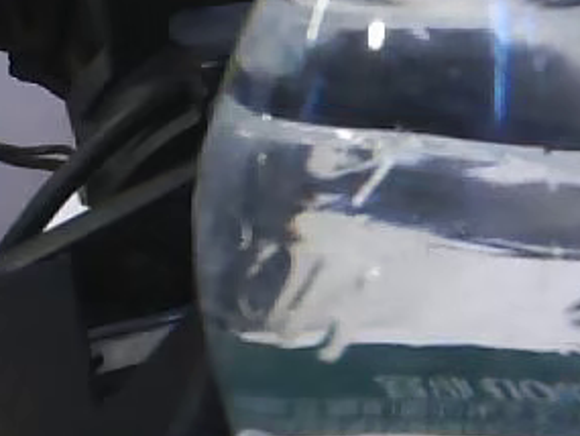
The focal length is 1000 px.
How far from the camera would you say point x=469, y=430 is in cm?
8.2
depth from camera for point x=385, y=104
I need it in cm.
8.2
What distance separates the bottle seen at x=440, y=219 from the camera in cm?
8.0
How far back from the lens is point x=416, y=117 in cm?
8.1
At what distance from the camera does point x=371, y=351 appear in cm?
8.1
Judging from the image, how far is point x=385, y=104 from the bottle seen at x=440, y=219 in cm?
1.0
How far away from the viewer does point x=420, y=327 sit in cm?
8.0
